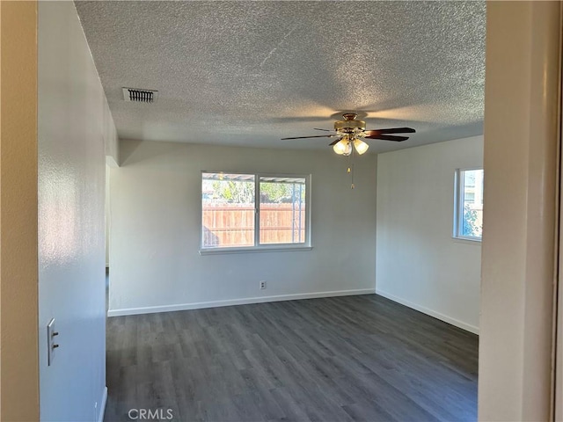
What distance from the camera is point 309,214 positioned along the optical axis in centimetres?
577

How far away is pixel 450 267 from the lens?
4.63 meters

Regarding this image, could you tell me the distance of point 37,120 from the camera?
2.96 feet

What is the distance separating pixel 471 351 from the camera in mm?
3775

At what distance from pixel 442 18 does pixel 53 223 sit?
67.1 inches

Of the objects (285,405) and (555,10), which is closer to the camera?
(555,10)

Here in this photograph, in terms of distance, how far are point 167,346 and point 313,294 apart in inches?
104

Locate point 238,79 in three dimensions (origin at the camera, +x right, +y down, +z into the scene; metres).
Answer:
(-0.28, -0.86, 2.33)

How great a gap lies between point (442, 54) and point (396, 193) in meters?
3.91

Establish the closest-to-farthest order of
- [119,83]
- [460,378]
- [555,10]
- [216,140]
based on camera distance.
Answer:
[555,10], [119,83], [460,378], [216,140]

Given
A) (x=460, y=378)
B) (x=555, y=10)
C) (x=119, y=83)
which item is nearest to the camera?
(x=555, y=10)

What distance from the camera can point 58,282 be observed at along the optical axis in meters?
1.15

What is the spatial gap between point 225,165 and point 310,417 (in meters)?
3.62

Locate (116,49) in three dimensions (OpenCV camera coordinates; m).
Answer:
(-0.87, -0.85, 1.89)

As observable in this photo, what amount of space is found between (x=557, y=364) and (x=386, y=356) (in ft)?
11.1

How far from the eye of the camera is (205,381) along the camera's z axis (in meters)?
3.08

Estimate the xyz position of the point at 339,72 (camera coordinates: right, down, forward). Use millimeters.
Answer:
(359, -849, 2189)

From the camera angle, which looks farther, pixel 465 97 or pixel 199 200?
pixel 199 200

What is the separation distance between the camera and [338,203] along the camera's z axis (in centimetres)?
595

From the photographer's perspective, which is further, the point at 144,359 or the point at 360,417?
the point at 144,359

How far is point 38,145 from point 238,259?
15.0ft

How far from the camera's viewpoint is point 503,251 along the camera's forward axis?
0.62 m

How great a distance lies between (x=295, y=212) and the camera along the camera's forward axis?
5777 millimetres
